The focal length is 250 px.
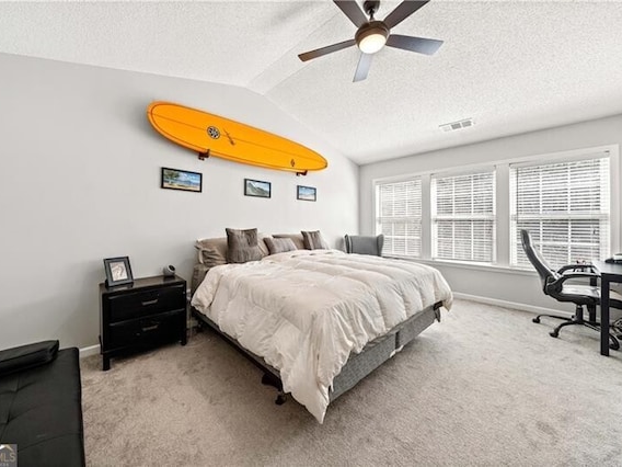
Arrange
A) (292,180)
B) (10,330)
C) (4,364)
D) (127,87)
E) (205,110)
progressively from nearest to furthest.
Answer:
(4,364) → (10,330) → (127,87) → (205,110) → (292,180)

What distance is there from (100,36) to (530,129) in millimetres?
5066

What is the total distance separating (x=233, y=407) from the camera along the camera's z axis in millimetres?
1667

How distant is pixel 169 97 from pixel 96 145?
99 cm

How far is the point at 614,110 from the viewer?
3.03 meters

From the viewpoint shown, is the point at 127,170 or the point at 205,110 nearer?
the point at 127,170

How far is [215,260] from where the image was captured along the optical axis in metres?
2.91

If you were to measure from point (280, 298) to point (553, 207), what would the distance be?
3997 mm

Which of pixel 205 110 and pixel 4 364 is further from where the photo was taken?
pixel 205 110

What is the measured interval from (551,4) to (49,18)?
3799 mm

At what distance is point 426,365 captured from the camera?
2.23m

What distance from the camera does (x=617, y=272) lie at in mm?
2408

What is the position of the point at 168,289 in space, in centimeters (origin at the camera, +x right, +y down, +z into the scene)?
(-143, 56, 238)

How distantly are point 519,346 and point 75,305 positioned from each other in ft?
14.4

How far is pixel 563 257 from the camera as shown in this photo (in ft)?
11.5

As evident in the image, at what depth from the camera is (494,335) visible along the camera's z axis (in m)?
2.83

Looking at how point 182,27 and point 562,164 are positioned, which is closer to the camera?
point 182,27

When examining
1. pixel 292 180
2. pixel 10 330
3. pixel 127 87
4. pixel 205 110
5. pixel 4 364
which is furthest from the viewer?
pixel 292 180

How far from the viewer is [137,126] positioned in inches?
103

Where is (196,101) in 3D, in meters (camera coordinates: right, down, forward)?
(-1.47, -1.67, 3.07)

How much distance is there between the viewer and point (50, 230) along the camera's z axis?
2132 mm

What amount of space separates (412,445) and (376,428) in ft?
0.68

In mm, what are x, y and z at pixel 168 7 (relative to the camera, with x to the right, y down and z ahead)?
(-1126, -1770, 1880)
